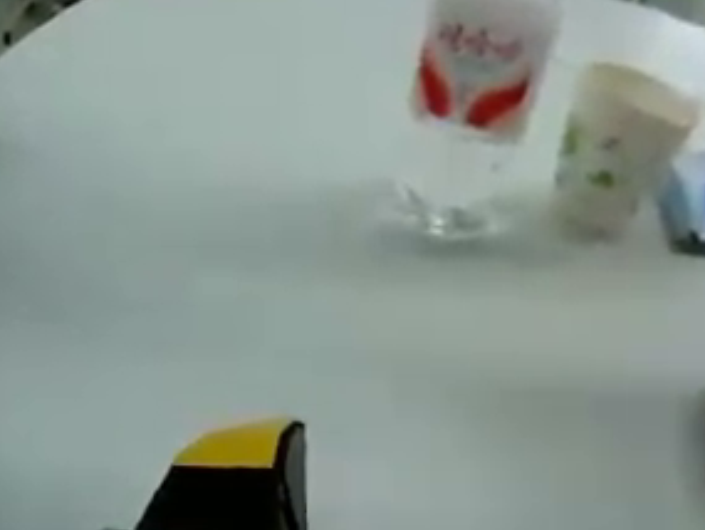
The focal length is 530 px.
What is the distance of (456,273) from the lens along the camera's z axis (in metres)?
0.237

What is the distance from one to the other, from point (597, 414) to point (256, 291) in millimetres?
145

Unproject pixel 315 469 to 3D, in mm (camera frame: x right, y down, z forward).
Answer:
(-16, 65, 163)

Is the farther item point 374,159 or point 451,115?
point 374,159

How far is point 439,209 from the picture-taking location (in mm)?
246

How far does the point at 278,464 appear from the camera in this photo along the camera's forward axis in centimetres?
9.6

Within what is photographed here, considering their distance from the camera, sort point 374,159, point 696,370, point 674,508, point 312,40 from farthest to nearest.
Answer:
point 312,40 > point 374,159 > point 696,370 > point 674,508

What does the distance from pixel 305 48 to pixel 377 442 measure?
336 millimetres

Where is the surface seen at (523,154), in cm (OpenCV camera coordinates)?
(11.1, -7.2, 32.6)

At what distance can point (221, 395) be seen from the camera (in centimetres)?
17.9

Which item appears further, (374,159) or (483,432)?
(374,159)

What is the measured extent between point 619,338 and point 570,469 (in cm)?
7.7

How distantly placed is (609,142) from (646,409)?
132mm

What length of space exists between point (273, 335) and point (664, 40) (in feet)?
2.702

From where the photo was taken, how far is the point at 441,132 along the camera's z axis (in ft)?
0.699

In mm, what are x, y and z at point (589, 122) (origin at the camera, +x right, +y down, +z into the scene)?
(117, -71, 236)

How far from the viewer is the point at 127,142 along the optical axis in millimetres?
281

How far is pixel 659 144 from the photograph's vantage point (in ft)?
0.722

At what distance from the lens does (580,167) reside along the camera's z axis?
252 mm

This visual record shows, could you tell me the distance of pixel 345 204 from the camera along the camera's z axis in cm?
26.5

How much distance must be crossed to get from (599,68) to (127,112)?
28.8 cm

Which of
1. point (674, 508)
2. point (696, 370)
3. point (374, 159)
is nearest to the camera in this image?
point (674, 508)

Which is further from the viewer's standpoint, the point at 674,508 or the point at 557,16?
the point at 557,16
